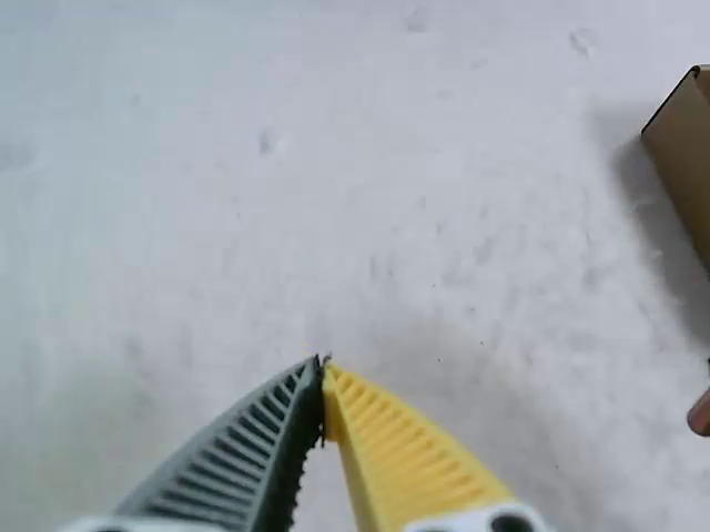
Q: i need the depth for the spot at (64, 500)
A: 20.4 cm
Q: How much more distant from the viewpoint is the spot at (458, 53) than the spot at (108, 384)?
A: 11.0 cm
Q: Which is farther away in this picture, the spot at (455, 396) or the spot at (381, 397)?
A: the spot at (455, 396)
Q: Distance of the spot at (269, 231) from the lens?
A: 26.7 cm
Q: Checking: how far is the spot at (189, 171) from my camera right now?
A: 28.5 cm
